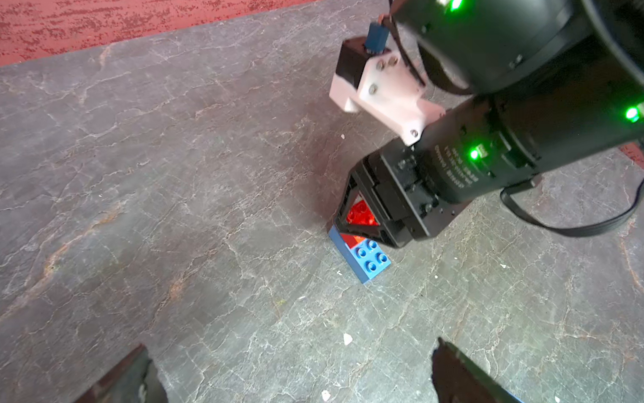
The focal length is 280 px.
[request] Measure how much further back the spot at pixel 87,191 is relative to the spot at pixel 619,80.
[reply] Approx. 5.8 in.
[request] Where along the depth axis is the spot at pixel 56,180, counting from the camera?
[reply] Approx. 10.6 in.
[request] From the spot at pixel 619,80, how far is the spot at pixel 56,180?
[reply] Approx. 16.4 in.
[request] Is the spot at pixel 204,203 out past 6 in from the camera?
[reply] Yes.
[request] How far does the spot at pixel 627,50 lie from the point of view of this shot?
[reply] Approx. 4.6 in.
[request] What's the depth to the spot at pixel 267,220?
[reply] Approx. 12.3 in.
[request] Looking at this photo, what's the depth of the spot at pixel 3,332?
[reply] Approx. 8.1 in.
